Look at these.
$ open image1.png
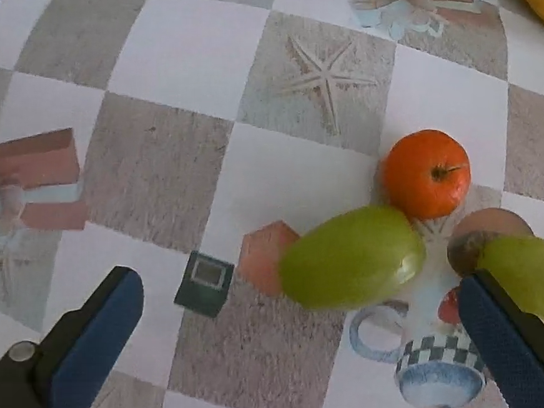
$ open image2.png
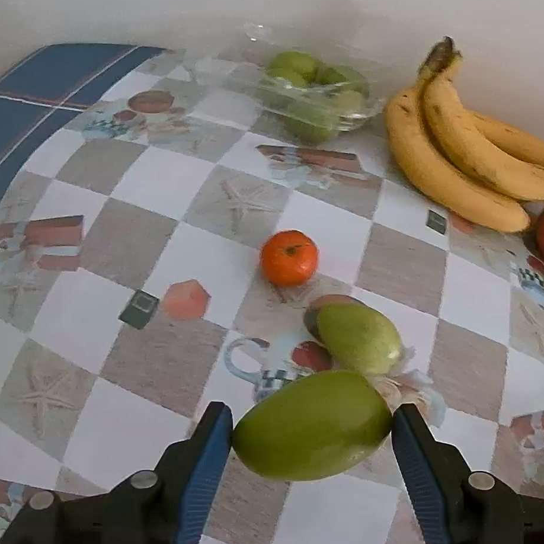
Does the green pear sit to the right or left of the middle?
right
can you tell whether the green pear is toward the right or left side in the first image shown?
right
